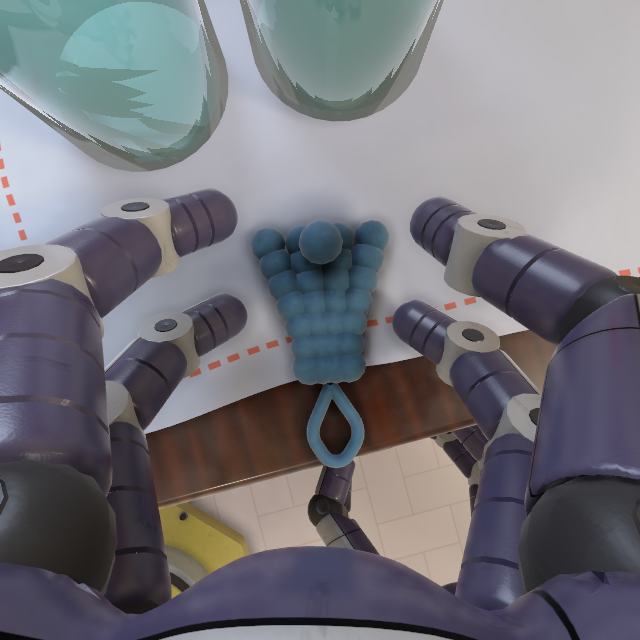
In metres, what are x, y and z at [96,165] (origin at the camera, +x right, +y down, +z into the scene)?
(-0.148, -0.102, 0.245)

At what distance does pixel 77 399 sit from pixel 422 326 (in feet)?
0.53

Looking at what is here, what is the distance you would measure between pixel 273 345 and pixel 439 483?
1.03 metres

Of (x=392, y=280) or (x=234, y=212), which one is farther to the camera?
(x=392, y=280)

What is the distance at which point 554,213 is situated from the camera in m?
0.24

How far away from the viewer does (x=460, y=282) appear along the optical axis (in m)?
0.15

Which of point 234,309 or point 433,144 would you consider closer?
point 234,309

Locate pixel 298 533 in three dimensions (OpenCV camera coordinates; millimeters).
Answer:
(-63, 622, 1079)

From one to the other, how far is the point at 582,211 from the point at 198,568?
1184mm

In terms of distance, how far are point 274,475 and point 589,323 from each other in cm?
20.2

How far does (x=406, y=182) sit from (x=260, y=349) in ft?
0.48

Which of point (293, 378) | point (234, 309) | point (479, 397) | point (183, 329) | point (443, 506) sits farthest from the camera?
point (443, 506)

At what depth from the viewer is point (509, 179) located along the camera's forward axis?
0.799 feet

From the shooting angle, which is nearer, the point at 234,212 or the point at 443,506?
the point at 234,212

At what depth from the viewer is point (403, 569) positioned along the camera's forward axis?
0.150 ft

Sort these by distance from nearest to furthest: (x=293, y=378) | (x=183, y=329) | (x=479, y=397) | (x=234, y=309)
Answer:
(x=479, y=397)
(x=183, y=329)
(x=234, y=309)
(x=293, y=378)

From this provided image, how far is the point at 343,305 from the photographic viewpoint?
22.3cm

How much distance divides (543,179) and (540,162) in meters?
0.01

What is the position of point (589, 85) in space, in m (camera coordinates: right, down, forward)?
(0.179, -0.155, 0.246)

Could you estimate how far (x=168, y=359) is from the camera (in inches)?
6.65

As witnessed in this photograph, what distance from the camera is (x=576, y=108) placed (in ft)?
0.80

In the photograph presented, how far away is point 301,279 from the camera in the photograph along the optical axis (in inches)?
8.81

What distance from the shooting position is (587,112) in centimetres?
24.5
